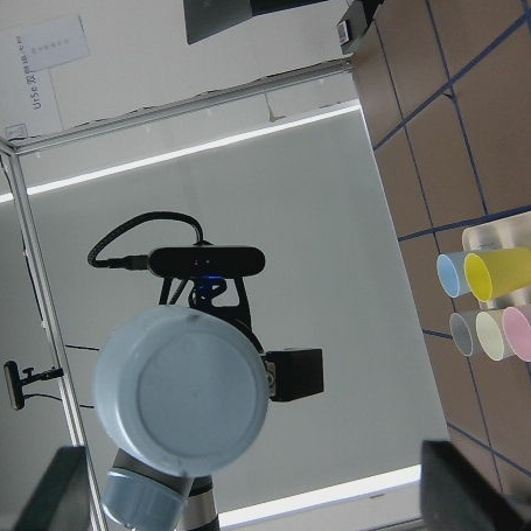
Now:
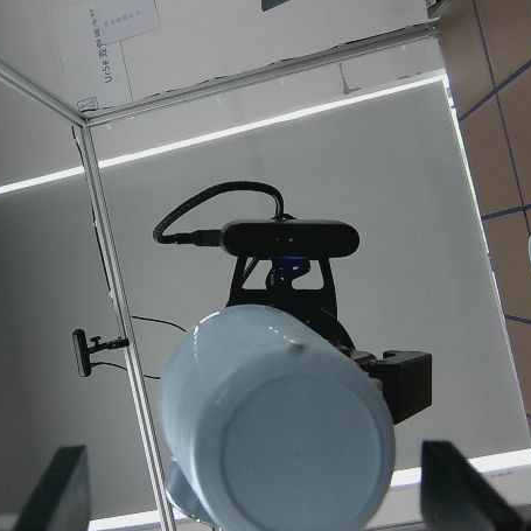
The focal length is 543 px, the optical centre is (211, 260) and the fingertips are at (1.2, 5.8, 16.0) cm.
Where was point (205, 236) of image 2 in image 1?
[135, 261]
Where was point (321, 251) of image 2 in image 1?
[235, 271]
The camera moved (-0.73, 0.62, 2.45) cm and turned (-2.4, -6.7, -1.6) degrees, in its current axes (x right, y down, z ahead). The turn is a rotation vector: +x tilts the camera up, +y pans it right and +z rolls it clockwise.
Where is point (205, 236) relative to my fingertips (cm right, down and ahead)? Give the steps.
Same point in image 1: (135, 261)
Lens distortion: small
Corrected for the turn = (135, 261) rotated by (2.4, 6.7, 1.6) degrees = (199, 237)
Parallax in x = 199 - 205 = -6 px, too small to triangulate
Depth ≈ 36.5 cm
Right of the camera = (x - centre x) · depth / focal length = (205 - 211) · 36.5 / 543 = -0.4 cm
Down from the camera = (y - centre y) · depth / focal length = (236 - 260) · 36.5 / 543 = -1.6 cm
From the fingertips = (right, down, depth) - fingertips = (-0.4, -1.6, 36.5) - (1.2, 5.8, 16.0) = (-1.6, -7.4, 20.5) cm
Between the fingers? no
